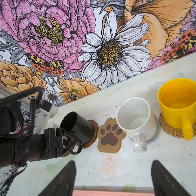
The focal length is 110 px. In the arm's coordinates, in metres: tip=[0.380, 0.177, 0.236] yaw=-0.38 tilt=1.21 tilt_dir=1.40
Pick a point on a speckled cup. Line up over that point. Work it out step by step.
Speckled cup: at (136, 118)
Spot straight below the gripper: (161, 186)
Offset right in the picture: about -0.028 m
Offset up in the picture: about 0.167 m
Picture right, in the arm's axes = (cos(yaw), sin(yaw)) = (cos(-0.38), sin(-0.38)) = (0.929, -0.371)
Picture up, in the arm's axes = (-sin(yaw), cos(yaw)) = (0.371, 0.929)
Move = offset right * picture right + offset up * picture up = -0.028 * (0.929, -0.371) + 0.167 * (0.371, 0.929) = (0.036, 0.166) m
New position = tip + move = (0.380, 0.177) + (0.036, 0.166) = (0.416, 0.343) m
Distance to move = sqrt(0.036^2 + 0.166^2) = 0.170 m
Lined up already (within 0.02 m)? 0.170 >= 0.02, so no
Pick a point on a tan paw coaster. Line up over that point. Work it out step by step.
Tan paw coaster: at (111, 135)
Spot straight below the gripper: (161, 186)
Offset right in the picture: about -0.128 m
Offset up in the picture: about 0.140 m
Picture right, in the arm's axes = (cos(yaw), sin(yaw)) = (cos(-0.38), sin(-0.38)) = (0.929, -0.371)
Picture up, in the arm's axes = (-sin(yaw), cos(yaw)) = (0.371, 0.929)
Move = offset right * picture right + offset up * picture up = -0.128 * (0.929, -0.371) + 0.140 * (0.371, 0.929) = (-0.067, 0.178) m
New position = tip + move = (0.380, 0.177) + (-0.067, 0.178) = (0.313, 0.355) m
Distance to move = sqrt((-0.067)^2 + 0.178^2) = 0.190 m
Lined up already (within 0.02 m)? 0.190 >= 0.02, so no
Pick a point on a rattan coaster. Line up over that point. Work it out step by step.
Rattan coaster: at (166, 129)
Spot straight below the gripper: (161, 186)
Offset right in the picture: about 0.049 m
Offset up in the picture: about 0.120 m
Picture right, in the arm's axes = (cos(yaw), sin(yaw)) = (cos(-0.38), sin(-0.38)) = (0.929, -0.371)
Picture up, in the arm's axes = (-sin(yaw), cos(yaw)) = (0.371, 0.929)
Move = offset right * picture right + offset up * picture up = 0.049 * (0.929, -0.371) + 0.120 * (0.371, 0.929) = (0.090, 0.093) m
New position = tip + move = (0.380, 0.177) + (0.090, 0.093) = (0.470, 0.270) m
Distance to move = sqrt(0.090^2 + 0.093^2) = 0.129 m
Lined up already (within 0.02 m)? 0.129 >= 0.02, so no
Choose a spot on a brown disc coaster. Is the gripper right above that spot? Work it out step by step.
Brown disc coaster: at (95, 127)
Spot straight below the gripper: (161, 186)
Offset right in the picture: about -0.198 m
Offset up in the picture: about 0.185 m
Picture right, in the arm's axes = (cos(yaw), sin(yaw)) = (cos(-0.38), sin(-0.38)) = (0.929, -0.371)
Picture up, in the arm's axes = (-sin(yaw), cos(yaw)) = (0.371, 0.929)
Move = offset right * picture right + offset up * picture up = -0.198 * (0.929, -0.371) + 0.185 * (0.371, 0.929) = (-0.115, 0.245) m
New position = tip + move = (0.380, 0.177) + (-0.115, 0.245) = (0.265, 0.422) m
Distance to move = sqrt((-0.115)^2 + 0.245^2) = 0.271 m
Lined up (within 0.02 m)? 0.271 >= 0.02, so no
